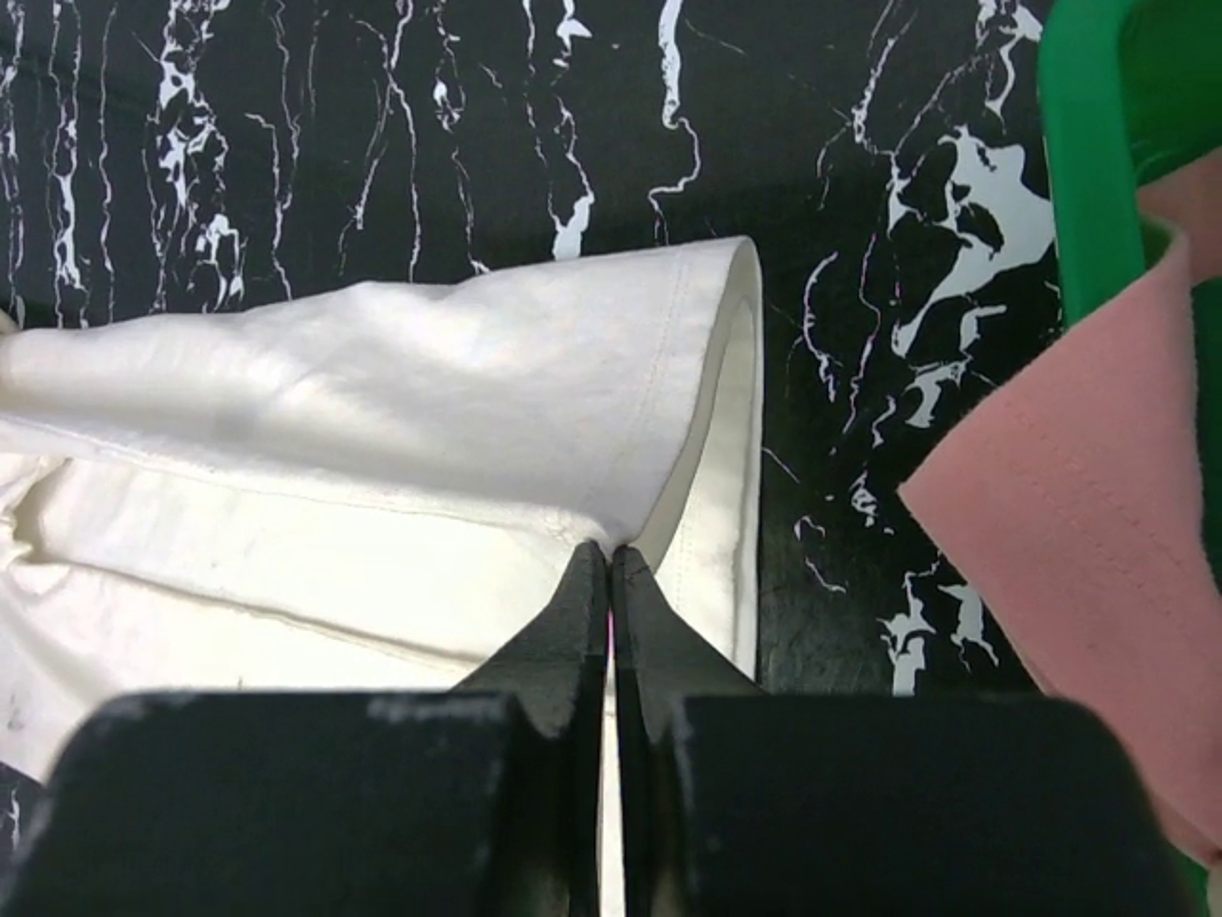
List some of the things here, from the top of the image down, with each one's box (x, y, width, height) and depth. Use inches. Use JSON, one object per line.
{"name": "green plastic basket", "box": [1039, 0, 183, 579], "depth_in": 5.7}
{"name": "pink cloth", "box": [901, 151, 321, 713], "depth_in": 4.8}

